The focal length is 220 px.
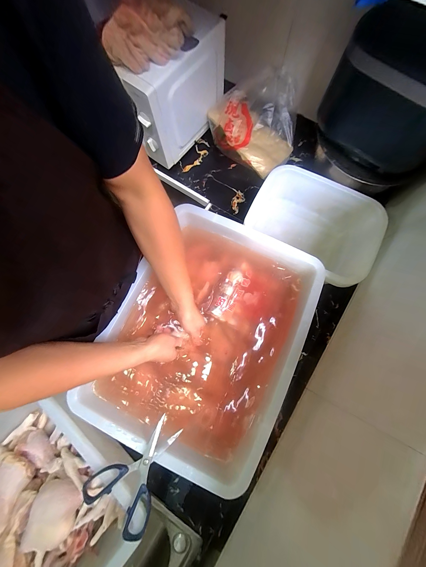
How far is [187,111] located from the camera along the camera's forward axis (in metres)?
0.570

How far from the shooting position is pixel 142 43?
0.425m

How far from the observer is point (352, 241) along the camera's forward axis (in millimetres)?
583

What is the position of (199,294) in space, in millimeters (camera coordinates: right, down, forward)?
(-34, 26, 540)

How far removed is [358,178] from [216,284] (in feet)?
1.351

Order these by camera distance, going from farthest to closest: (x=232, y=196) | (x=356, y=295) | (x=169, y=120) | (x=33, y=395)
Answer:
(x=232, y=196), (x=169, y=120), (x=356, y=295), (x=33, y=395)

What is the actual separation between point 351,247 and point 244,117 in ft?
1.477

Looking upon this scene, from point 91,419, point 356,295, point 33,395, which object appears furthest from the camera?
point 356,295

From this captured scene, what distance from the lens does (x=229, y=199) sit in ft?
2.205

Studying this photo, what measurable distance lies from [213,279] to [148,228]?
0.225m

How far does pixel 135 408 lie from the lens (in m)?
0.464

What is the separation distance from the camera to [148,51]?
0.435 meters

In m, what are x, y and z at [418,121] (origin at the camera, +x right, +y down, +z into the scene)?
(0.350, -0.276, 0.372)

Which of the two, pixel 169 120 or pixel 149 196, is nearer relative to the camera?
pixel 149 196

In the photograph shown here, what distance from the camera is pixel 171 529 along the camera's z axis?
499 millimetres

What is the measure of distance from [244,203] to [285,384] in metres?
0.504

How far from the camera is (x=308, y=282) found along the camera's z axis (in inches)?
19.54

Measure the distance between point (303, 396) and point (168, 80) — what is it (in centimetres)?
74.7

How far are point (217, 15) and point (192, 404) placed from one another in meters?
0.822

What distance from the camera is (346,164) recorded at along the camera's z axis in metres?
0.527

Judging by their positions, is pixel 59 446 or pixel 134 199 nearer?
pixel 134 199

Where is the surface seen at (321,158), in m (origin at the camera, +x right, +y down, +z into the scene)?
(0.311, -0.358, 0.624)

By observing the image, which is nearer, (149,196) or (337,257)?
(149,196)
